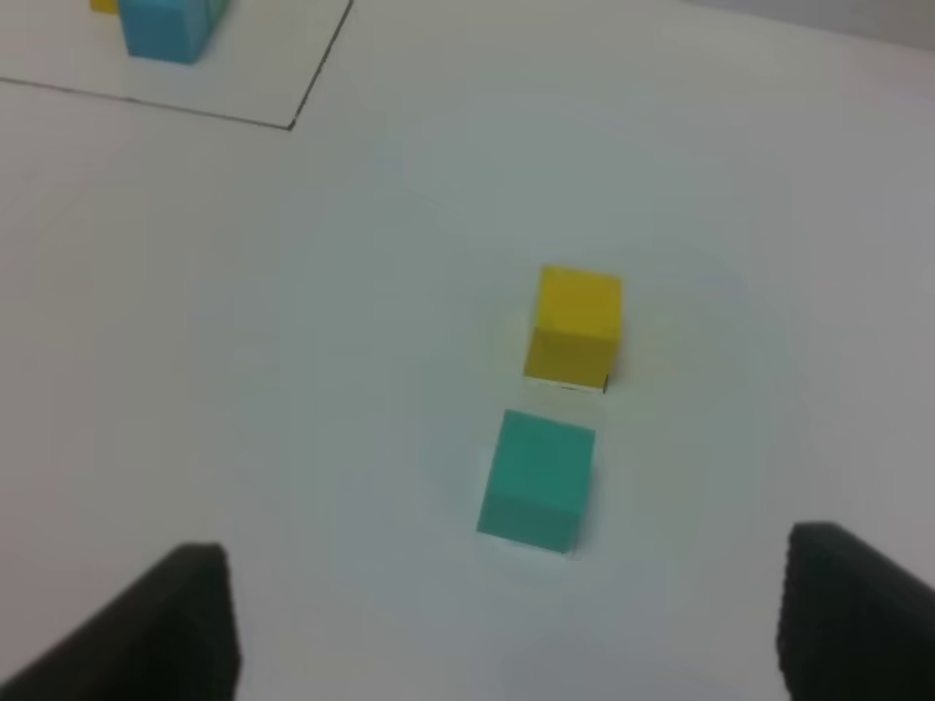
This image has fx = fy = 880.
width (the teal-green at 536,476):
0.04 metres
